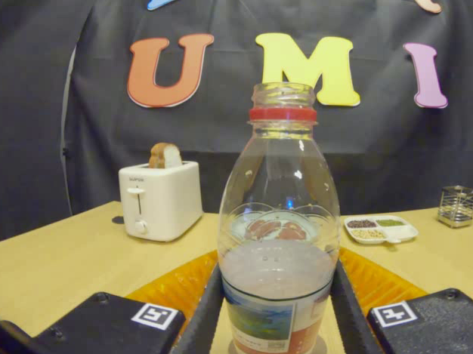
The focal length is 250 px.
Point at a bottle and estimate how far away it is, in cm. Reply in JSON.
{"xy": [279, 200], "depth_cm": 9.7}
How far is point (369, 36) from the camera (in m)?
0.776
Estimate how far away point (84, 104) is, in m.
0.682
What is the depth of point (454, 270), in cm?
28.7
